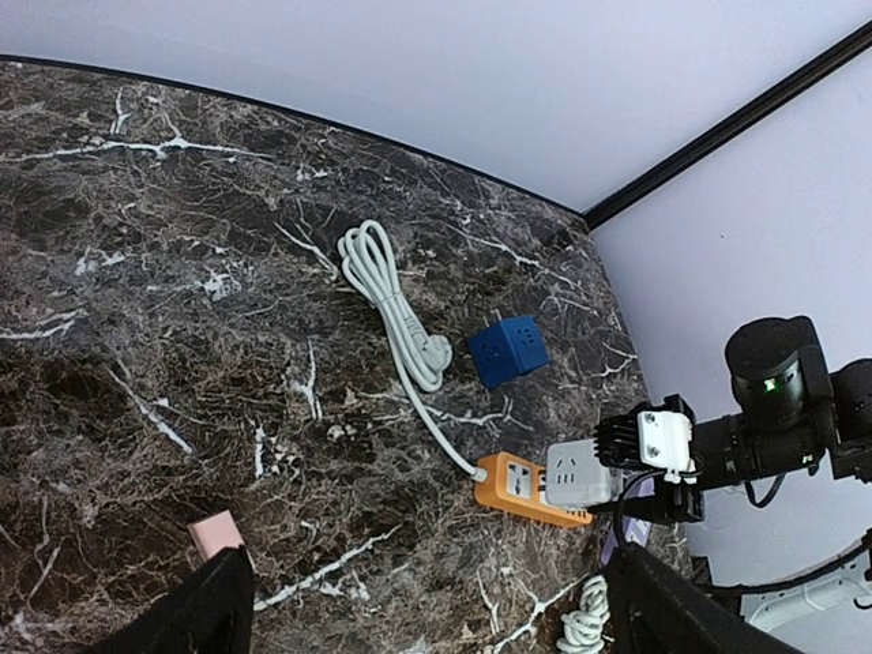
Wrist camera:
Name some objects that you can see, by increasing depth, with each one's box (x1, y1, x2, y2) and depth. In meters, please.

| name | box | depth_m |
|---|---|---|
| pink block | [188, 511, 244, 561] | 0.252 |
| white coiled cable | [557, 575, 610, 654] | 0.402 |
| white coiled cable | [338, 221, 486, 482] | 0.439 |
| orange power strip | [474, 452, 593, 527] | 0.439 |
| blue cube | [467, 316, 549, 388] | 0.475 |

